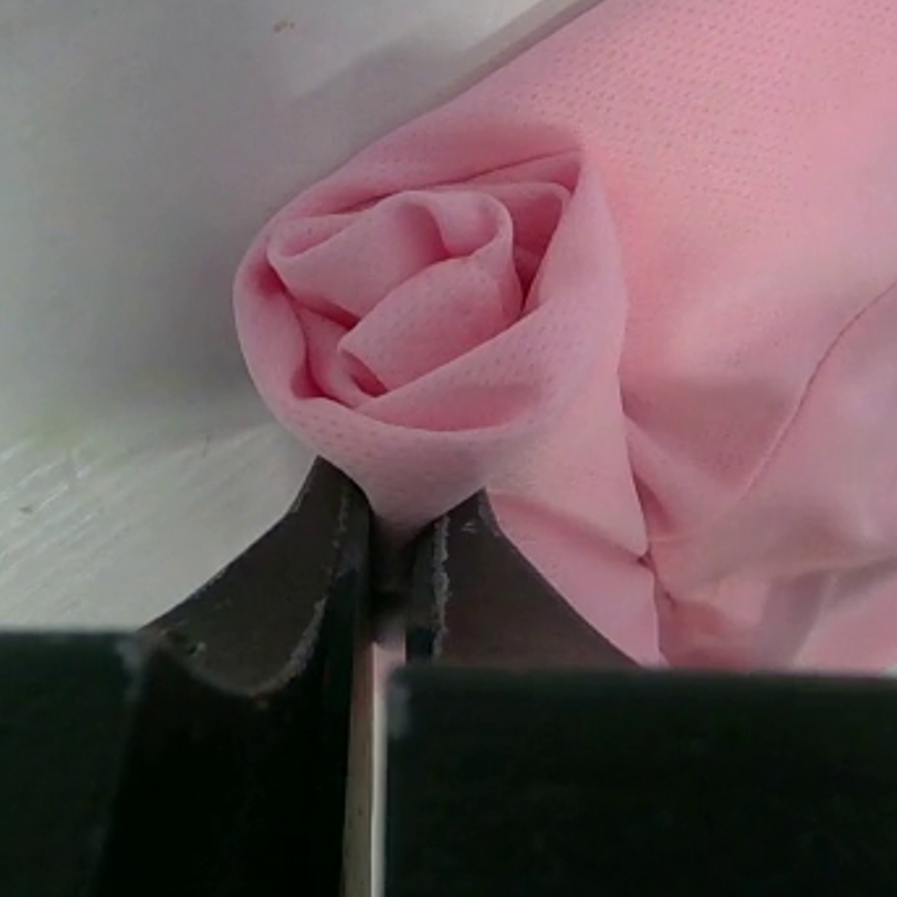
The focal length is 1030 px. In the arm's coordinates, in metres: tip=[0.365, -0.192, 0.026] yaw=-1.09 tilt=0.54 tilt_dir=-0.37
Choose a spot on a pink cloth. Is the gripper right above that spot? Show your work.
Pink cloth: at (861, 254)
Where the gripper would land: (374, 402)
Offset right in the image ≈ 0.087 m
Offset up in the image ≈ 0.015 m
Image right, in the arm's axes = (cos(yaw), sin(yaw)) = (cos(-1.09), sin(-1.09)) = (0.462, -0.887)
Image up, in the arm's axes = (-sin(yaw), cos(yaw)) = (0.887, 0.462)
Move = offset right × image right + offset up × image up = 0.087 × (0.462, -0.887) + 0.015 × (0.887, 0.462) = (0.053, -0.070) m
New position = tip + move = (0.365, -0.192) + (0.053, -0.070) = (0.418, -0.262) m
Distance to move = √(0.053² + (-0.070)²) = 0.088 m
Lined up (within 0.02 m)? 0.088 ≥ 0.02, so no
